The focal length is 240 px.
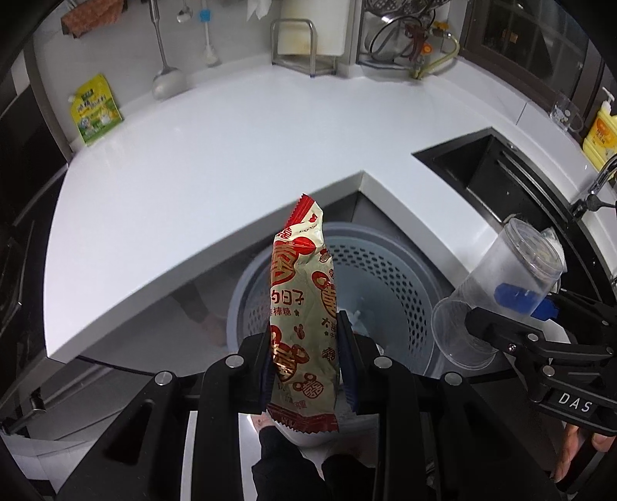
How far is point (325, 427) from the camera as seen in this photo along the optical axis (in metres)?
0.081

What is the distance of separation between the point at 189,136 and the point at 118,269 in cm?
25.0

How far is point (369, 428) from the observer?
19.8 cm

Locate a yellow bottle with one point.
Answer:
(600, 141)

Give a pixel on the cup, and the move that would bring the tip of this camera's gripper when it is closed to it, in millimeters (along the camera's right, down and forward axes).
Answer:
[505, 293], offset (106, -15, -37)

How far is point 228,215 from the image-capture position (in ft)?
0.768

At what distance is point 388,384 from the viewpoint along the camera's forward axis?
0.215ft

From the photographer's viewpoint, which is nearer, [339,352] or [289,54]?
[339,352]

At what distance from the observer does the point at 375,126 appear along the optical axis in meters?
0.337

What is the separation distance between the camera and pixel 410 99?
17.08 inches

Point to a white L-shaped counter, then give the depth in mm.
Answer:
(231, 162), 279 mm

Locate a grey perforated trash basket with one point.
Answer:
(390,278)

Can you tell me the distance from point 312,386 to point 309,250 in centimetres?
6.5

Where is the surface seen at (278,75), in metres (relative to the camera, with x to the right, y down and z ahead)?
(-0.078, -0.481, 0.483)

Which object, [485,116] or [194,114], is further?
[485,116]

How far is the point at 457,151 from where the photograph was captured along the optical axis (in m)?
0.342

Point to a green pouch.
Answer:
(95, 110)

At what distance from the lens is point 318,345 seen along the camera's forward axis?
0.315 feet

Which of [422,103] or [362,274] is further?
[422,103]

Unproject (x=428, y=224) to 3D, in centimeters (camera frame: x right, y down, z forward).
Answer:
(13.2, -3.7, 23.5)

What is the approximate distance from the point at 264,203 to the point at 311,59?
469 mm

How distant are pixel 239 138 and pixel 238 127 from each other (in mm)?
39
